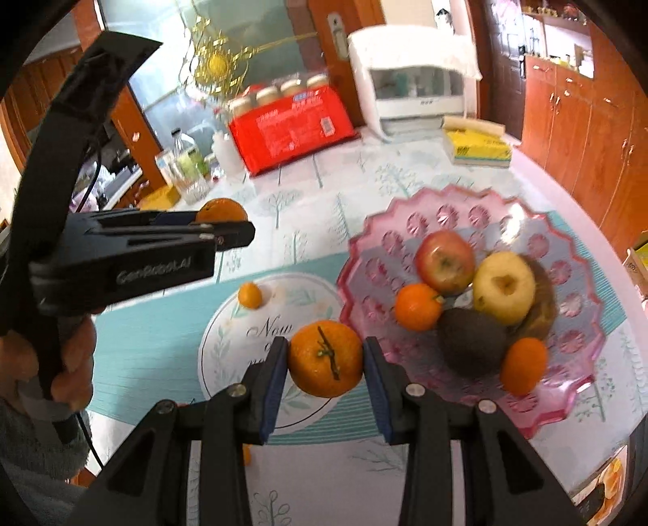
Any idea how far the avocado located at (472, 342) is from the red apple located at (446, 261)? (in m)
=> It comes to 0.084 metres.
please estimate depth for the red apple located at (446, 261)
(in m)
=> About 0.213 metres.
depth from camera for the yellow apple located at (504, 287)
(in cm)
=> Its depth is about 18.2 centimetres.
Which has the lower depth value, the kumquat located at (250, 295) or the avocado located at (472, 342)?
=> The avocado is closest.
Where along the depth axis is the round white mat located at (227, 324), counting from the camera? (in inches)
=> I'd estimate 11.9 inches.
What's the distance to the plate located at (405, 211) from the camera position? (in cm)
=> That's 26.5 centimetres.
